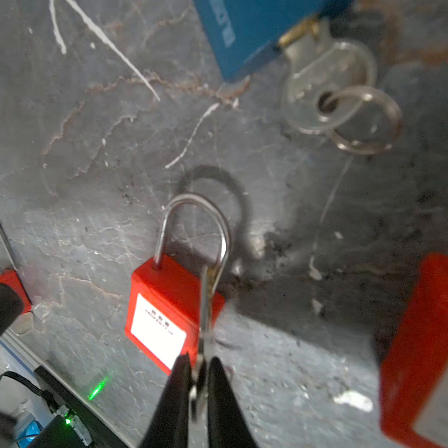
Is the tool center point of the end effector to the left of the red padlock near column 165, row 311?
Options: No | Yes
No
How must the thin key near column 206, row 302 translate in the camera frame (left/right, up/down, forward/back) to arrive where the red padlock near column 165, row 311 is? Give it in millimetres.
Left: 16 mm, down: 6 mm and forward: 9 mm.
